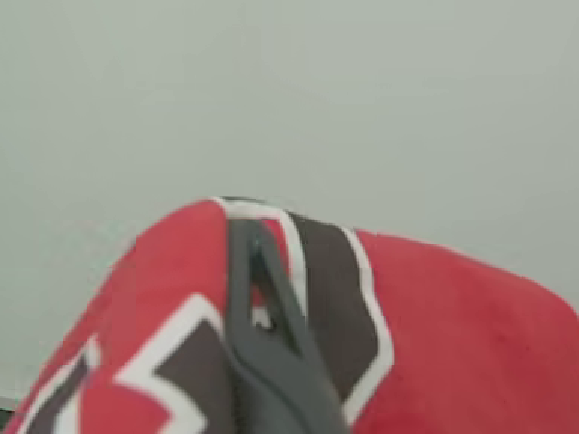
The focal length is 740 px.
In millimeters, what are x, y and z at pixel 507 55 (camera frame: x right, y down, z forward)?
(163, -123, 567)

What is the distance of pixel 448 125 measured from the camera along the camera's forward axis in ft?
1.990

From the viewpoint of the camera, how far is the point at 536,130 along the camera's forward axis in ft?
1.916

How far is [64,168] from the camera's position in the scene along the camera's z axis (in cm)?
77.8

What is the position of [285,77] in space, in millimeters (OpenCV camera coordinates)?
(-4, -122, 640)

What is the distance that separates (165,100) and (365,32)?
0.207 meters

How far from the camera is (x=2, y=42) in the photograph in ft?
2.417

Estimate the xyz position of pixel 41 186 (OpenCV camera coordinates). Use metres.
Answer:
(-0.275, -0.035, 0.799)

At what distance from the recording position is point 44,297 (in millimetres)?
875

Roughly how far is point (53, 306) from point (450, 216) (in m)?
0.494

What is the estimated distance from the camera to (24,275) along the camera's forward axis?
87.2 cm

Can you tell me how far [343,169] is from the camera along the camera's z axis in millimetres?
657

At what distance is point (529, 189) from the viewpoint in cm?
60.5

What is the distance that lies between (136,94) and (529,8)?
1.181 ft

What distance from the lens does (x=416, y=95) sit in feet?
1.987

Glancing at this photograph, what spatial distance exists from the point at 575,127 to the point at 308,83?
0.214m
